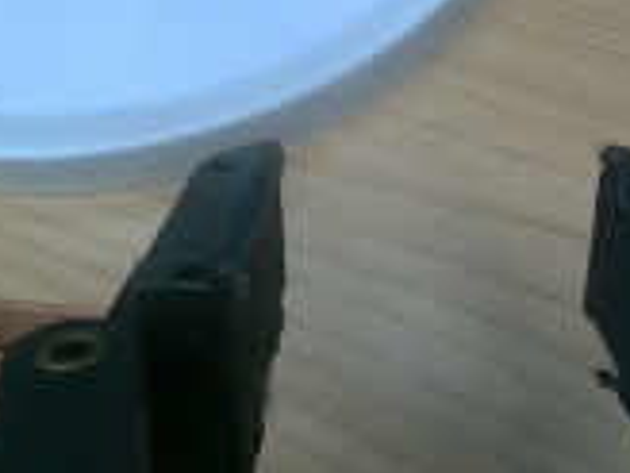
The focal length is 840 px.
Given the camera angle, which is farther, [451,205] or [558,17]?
[558,17]

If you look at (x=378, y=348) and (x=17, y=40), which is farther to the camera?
(x=17, y=40)

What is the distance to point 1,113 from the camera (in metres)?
0.17

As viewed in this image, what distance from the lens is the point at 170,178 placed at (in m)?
0.17

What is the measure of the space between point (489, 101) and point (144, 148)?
72mm

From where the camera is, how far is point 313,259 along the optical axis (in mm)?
160

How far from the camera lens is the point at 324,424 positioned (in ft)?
0.47

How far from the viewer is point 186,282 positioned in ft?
0.25

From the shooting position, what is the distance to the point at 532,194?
0.16 m

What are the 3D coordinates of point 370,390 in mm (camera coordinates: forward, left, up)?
(146, -10, -26)

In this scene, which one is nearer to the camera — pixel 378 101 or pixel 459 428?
pixel 459 428

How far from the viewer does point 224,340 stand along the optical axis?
0.08 m

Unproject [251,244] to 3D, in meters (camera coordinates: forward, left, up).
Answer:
(0.086, 0.006, -0.001)

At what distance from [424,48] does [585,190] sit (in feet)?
0.15

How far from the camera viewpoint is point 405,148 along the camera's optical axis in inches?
6.73

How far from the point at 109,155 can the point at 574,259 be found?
9.2 centimetres

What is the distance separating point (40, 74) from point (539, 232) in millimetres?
109

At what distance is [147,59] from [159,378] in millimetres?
114

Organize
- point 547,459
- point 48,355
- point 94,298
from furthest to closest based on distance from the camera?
point 94,298, point 547,459, point 48,355

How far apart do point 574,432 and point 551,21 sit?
9.4 centimetres

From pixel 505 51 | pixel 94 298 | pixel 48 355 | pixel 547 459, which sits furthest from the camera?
pixel 505 51

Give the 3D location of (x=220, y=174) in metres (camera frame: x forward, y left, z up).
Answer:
(0.098, 0.011, 0.007)

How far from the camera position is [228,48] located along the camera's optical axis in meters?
0.18
